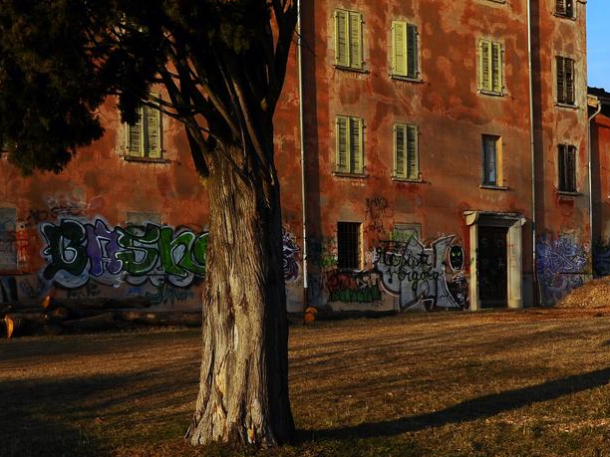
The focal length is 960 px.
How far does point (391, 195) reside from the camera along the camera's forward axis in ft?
88.4

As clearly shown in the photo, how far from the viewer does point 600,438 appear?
25.8 feet

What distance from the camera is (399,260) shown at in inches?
1062

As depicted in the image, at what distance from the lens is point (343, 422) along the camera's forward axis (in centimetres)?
889

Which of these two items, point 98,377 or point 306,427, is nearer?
point 306,427

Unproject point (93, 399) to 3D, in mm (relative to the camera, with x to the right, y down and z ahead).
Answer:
(-2353, 1917, 10816)

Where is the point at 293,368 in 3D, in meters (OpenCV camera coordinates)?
(-0.15, 1.91, 13.00)

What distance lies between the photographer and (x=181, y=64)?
801 cm

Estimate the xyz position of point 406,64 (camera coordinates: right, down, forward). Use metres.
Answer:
(2.90, -4.68, 27.54)

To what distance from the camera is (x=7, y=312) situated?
2021 cm

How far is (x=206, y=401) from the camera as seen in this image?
7.98m

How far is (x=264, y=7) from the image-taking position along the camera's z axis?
24.7ft

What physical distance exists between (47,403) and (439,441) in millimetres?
4725

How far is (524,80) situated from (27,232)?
15.7m

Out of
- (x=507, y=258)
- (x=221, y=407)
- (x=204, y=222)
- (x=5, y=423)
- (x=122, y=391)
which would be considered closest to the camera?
(x=221, y=407)

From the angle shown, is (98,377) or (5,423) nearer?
(5,423)

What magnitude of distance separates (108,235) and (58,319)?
329 centimetres

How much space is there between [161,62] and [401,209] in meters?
19.3

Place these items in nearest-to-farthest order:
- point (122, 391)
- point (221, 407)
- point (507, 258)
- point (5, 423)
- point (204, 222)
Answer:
1. point (221, 407)
2. point (5, 423)
3. point (122, 391)
4. point (204, 222)
5. point (507, 258)

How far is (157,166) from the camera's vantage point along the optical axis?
78.5 ft

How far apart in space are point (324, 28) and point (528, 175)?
8.03m

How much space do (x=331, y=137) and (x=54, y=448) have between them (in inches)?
734

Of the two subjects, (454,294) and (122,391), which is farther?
(454,294)
